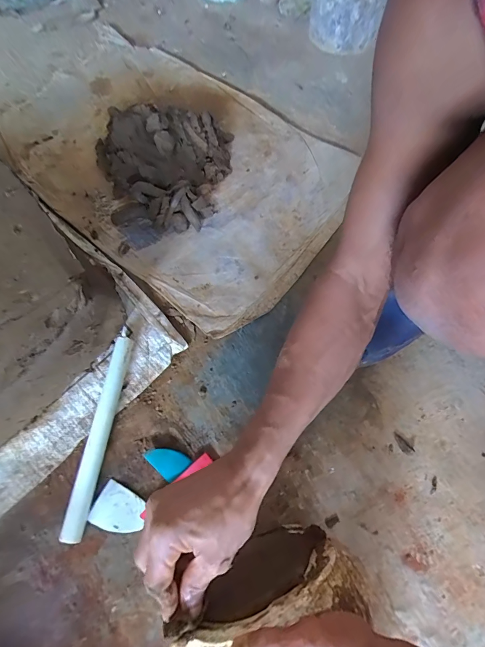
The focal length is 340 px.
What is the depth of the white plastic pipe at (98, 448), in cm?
47.0
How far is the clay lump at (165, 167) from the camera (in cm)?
61.0
